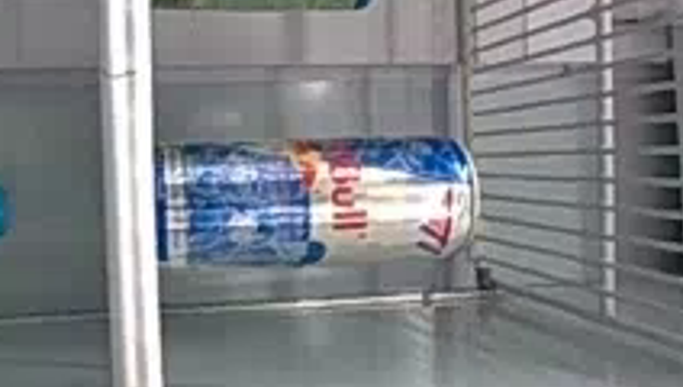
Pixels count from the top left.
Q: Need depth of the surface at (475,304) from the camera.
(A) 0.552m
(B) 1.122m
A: (A) 0.552m
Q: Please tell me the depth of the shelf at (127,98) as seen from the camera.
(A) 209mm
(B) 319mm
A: (A) 209mm
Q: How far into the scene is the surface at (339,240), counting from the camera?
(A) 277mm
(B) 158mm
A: (A) 277mm
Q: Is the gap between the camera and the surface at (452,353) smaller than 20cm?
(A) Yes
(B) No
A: (B) No
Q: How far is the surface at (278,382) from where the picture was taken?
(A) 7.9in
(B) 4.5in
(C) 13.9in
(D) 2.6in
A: (C) 13.9in
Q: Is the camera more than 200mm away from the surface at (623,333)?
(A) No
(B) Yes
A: (B) Yes
